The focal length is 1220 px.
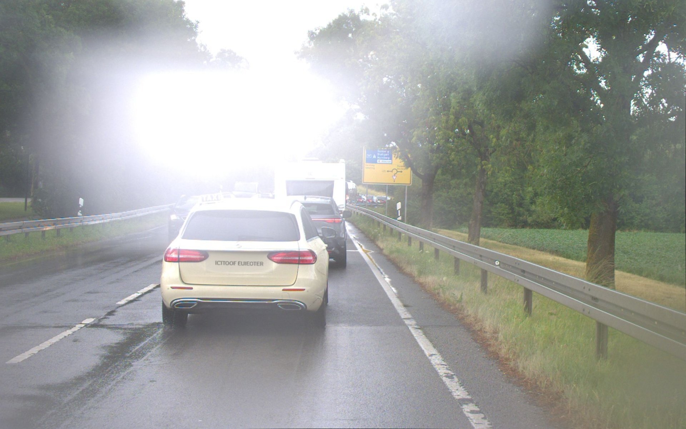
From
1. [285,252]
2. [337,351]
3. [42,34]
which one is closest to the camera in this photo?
[337,351]

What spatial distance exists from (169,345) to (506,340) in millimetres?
3438

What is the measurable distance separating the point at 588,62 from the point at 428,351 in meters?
13.1

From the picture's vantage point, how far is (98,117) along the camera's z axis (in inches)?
2120

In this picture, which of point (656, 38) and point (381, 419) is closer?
point (381, 419)

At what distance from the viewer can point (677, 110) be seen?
19686 mm

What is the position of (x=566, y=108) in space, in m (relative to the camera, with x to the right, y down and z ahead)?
(3.93, -1.75, 21.26)

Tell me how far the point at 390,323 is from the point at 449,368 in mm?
3558

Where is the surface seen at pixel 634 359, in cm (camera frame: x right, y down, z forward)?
(266, 134, 1109)

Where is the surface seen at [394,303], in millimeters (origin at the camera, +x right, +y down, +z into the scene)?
(756, 1305, 17187)

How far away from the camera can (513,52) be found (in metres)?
21.2

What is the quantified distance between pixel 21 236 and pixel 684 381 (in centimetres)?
2373

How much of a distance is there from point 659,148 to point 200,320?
10.5 meters

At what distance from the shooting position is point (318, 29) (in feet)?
206

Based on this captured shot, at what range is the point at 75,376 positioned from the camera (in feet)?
32.8

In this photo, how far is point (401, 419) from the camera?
8.40 m

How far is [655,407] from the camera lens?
25.8ft

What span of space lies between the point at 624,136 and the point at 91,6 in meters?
34.2

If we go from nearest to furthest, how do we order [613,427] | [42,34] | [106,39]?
[613,427], [42,34], [106,39]

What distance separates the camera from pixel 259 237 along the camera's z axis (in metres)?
12.9

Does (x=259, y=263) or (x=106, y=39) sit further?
(x=106, y=39)

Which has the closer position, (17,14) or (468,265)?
(468,265)

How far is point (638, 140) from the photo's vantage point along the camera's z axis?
68.7 feet
